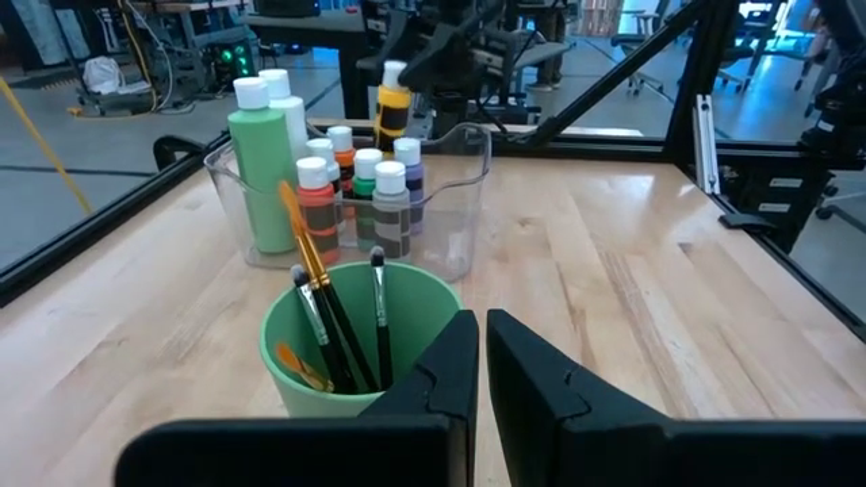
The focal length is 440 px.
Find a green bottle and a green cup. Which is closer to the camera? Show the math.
Green bottle: at (257, 122), depth ~ 38.3 cm
Green cup: at (422, 303), depth ~ 21.8 cm
Compare the depths: 21.8 < 38.3
Answer: green cup
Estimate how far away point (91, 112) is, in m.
3.756
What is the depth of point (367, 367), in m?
0.223
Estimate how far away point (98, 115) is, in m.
3.718
